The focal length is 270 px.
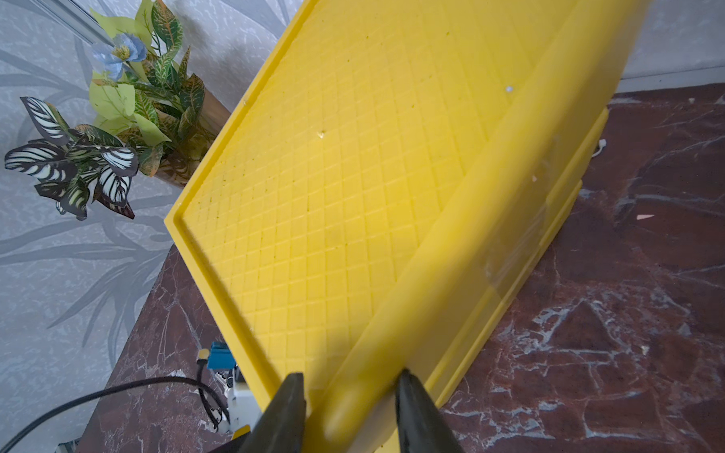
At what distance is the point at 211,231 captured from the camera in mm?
176

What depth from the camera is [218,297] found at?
0.482ft

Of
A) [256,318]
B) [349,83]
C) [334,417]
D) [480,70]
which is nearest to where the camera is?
[334,417]

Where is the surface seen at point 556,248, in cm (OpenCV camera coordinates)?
(18.9, 2.0, 27.6)

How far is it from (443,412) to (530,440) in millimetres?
70

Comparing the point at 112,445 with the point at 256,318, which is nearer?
the point at 256,318

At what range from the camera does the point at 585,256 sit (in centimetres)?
26.3

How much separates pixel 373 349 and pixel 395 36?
5.69 inches

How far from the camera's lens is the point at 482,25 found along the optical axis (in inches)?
4.66

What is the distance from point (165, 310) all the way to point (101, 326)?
18.5 cm

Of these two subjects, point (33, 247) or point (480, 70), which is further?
point (33, 247)

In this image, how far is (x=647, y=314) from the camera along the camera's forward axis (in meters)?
0.231

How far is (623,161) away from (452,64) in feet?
0.875

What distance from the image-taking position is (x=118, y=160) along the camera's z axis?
305 mm

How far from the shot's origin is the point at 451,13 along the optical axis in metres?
0.131

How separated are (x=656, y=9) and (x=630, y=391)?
1.037ft

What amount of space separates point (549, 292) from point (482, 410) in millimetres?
121

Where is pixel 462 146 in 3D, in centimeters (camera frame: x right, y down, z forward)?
(3.8, -2.8, 10.6)

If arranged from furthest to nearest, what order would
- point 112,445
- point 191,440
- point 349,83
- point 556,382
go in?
point 112,445 > point 191,440 > point 556,382 > point 349,83

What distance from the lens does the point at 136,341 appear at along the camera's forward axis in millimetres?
530

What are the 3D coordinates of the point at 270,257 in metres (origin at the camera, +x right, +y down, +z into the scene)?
(-0.049, 0.015, 0.142)

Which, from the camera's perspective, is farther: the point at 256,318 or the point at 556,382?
the point at 556,382

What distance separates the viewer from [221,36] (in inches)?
17.41
